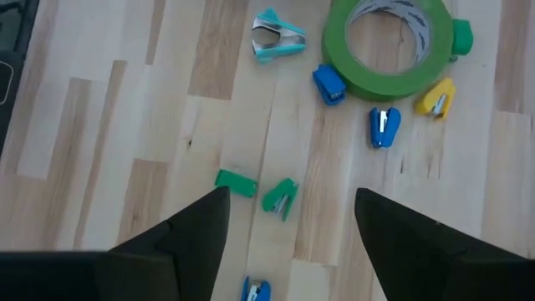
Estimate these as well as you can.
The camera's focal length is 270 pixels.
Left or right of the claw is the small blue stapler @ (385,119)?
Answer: Right, that's it.
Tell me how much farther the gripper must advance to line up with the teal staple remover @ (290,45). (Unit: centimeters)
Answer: About 19.5cm, forward only.
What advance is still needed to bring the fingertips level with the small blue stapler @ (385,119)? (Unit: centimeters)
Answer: Approx. 15.8cm.
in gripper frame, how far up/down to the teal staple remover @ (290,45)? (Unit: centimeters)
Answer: Shift 6.1cm up.
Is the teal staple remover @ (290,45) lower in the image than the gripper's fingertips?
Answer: No.
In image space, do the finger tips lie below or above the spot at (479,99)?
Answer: In the image, the finger tips are below the spot at (479,99).
